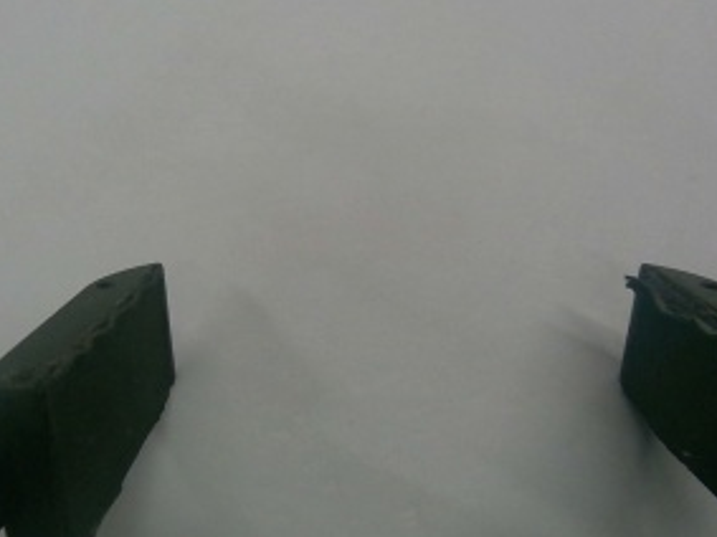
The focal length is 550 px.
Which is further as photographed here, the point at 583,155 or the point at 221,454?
the point at 583,155

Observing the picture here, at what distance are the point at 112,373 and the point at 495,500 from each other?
6.3cm

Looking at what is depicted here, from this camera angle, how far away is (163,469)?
0.092 meters

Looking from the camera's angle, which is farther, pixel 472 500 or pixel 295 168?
pixel 295 168

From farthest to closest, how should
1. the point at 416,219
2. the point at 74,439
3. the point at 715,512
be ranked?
the point at 416,219 → the point at 715,512 → the point at 74,439

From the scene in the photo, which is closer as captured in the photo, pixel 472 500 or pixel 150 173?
pixel 472 500

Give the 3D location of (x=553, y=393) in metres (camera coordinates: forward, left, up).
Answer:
(0.099, -0.035, -0.022)

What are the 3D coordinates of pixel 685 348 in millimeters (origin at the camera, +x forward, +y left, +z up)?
(74, -44, -11)

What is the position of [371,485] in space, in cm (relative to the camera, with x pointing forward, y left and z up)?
(9.1, -0.2, -3.6)

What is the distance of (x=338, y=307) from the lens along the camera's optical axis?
0.349 ft

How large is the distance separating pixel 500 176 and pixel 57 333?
92mm

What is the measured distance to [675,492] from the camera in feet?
0.301

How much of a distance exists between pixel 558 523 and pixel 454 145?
0.258 feet

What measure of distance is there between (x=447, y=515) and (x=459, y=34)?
0.115 metres

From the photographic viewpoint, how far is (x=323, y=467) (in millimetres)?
93

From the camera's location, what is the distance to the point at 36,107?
128mm

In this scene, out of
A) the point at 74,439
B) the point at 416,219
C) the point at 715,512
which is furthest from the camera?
the point at 416,219

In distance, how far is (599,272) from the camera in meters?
0.111

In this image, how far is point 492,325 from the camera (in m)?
0.105

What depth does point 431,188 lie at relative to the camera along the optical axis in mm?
120

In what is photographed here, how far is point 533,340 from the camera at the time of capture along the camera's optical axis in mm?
104

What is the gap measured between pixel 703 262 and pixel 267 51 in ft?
0.363

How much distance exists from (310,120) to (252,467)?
0.077 metres
